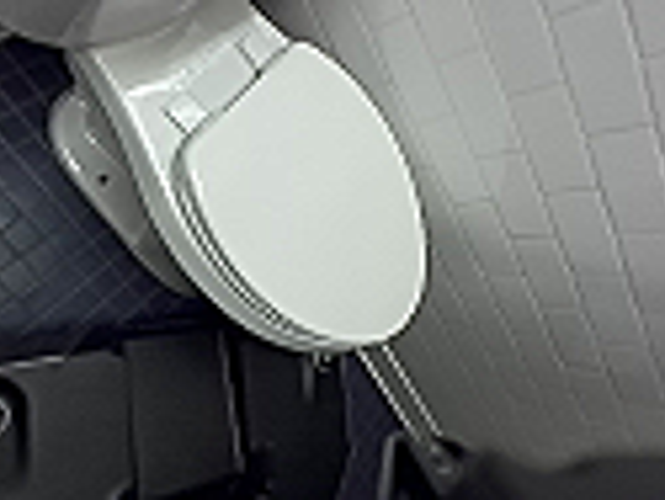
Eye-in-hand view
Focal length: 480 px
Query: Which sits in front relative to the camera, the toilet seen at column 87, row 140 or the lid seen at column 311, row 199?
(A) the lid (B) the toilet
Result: (A)
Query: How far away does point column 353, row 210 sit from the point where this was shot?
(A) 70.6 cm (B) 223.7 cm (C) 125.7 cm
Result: (A)
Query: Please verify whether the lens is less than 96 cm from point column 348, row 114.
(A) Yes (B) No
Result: (A)
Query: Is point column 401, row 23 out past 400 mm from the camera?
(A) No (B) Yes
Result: (B)
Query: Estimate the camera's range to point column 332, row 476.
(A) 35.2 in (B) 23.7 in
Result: (A)
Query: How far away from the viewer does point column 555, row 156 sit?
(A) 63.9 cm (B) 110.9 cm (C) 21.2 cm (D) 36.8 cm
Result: (A)
